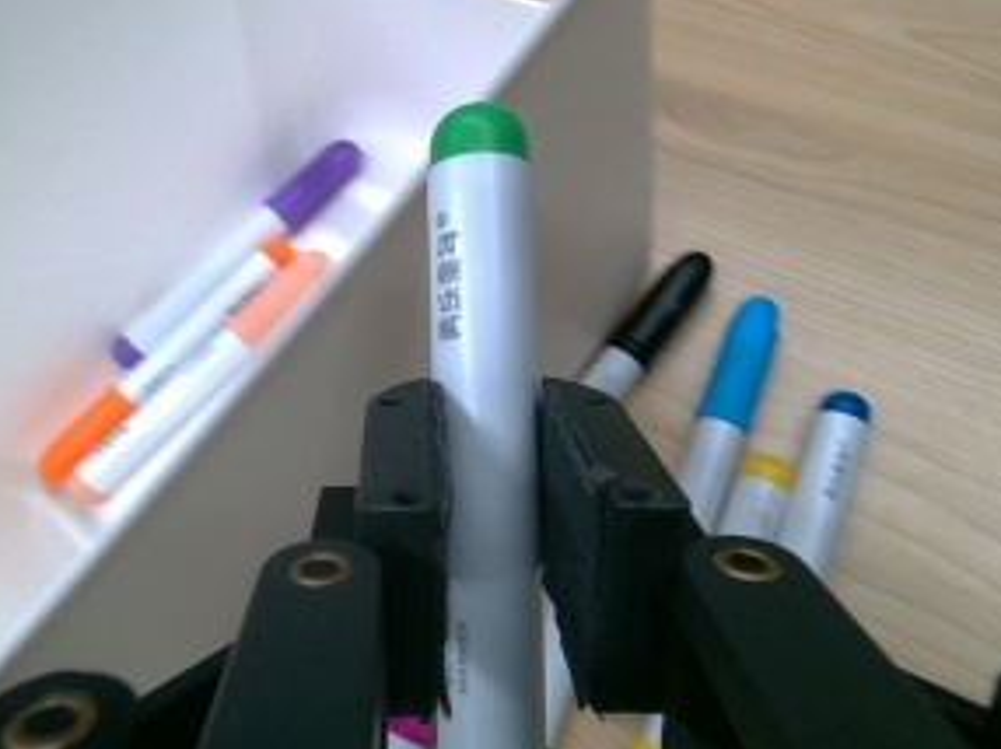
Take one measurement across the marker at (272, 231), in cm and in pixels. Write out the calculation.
Physical span ≈ 13.1 cm
Edge pixels: (124, 367), (360, 152)
Apparent span = √((360 - 124)² + (367 - 152)²) = 319 px
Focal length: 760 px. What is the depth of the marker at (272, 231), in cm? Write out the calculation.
Distance = focal length × physical span / apparent span = 760 × 13.1 / 319 = 31.2 cm
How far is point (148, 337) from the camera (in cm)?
30.5
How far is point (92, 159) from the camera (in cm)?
26.9
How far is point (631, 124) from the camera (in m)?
0.190
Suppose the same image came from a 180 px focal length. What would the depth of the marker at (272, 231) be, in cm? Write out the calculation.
Distance = focal length × physical span / apparent span = 180 × 13.1 / 319 = 7.4 cm
